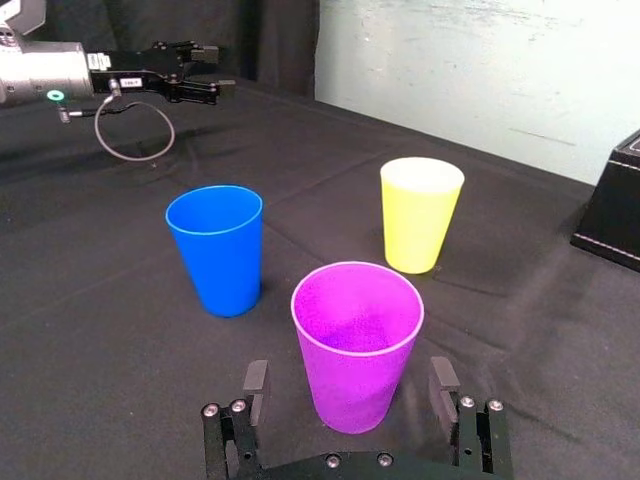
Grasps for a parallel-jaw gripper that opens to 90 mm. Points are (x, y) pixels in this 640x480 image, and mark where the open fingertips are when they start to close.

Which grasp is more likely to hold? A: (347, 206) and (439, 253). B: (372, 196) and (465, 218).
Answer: B

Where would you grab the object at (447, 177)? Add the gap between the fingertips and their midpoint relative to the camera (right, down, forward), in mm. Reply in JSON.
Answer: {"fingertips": [[365, 199], [470, 213]], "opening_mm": 84, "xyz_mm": [75, -32, 320]}

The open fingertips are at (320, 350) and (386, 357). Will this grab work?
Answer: No

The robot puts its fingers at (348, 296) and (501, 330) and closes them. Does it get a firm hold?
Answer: No

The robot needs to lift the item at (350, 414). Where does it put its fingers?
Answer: [[274, 335], [436, 350]]

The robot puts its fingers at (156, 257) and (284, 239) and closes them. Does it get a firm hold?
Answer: Yes

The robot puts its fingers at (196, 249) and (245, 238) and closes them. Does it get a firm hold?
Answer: No

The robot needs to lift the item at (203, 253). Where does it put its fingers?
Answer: [[158, 254], [280, 233]]

